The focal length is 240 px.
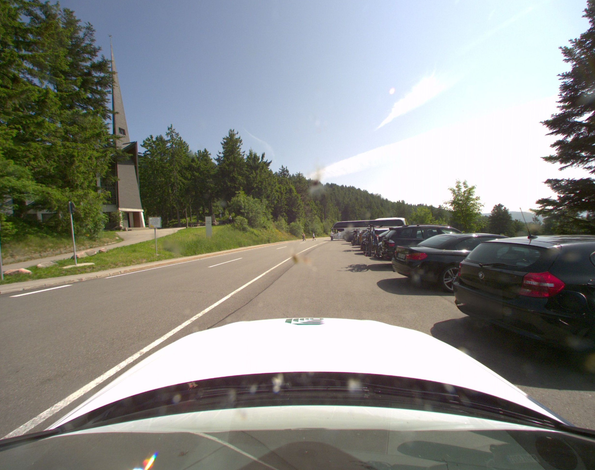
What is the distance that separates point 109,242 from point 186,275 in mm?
17549

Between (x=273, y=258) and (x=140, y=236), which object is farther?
(x=140, y=236)

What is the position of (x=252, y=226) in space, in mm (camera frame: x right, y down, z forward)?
(-8507, -1609, 43866)

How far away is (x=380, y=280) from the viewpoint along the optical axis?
22.6ft

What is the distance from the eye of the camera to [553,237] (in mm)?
3087

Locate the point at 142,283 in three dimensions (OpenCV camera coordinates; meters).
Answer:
(-5.16, 1.59, 7.93)

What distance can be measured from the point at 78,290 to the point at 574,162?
1867 centimetres

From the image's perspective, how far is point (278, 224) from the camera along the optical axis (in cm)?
5578

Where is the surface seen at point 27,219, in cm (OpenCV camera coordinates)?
(-1998, -117, 1768)

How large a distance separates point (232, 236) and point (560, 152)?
29.6 m

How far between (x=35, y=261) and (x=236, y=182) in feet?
129

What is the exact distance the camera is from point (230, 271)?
9.84 meters

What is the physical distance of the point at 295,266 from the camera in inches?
404

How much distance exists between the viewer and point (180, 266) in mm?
12549

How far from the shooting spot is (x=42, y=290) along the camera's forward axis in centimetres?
779

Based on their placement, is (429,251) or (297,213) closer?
(429,251)

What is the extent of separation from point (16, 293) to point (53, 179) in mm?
15158

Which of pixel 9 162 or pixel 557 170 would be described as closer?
pixel 557 170

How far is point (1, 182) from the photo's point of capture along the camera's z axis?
12452mm

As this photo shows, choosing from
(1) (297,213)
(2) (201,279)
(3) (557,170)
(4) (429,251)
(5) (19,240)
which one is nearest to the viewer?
(4) (429,251)

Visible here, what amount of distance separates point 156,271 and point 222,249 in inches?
573

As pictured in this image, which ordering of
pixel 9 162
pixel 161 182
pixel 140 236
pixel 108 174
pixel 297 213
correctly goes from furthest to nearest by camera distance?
pixel 297 213 > pixel 161 182 > pixel 140 236 > pixel 108 174 > pixel 9 162

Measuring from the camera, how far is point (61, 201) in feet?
50.7
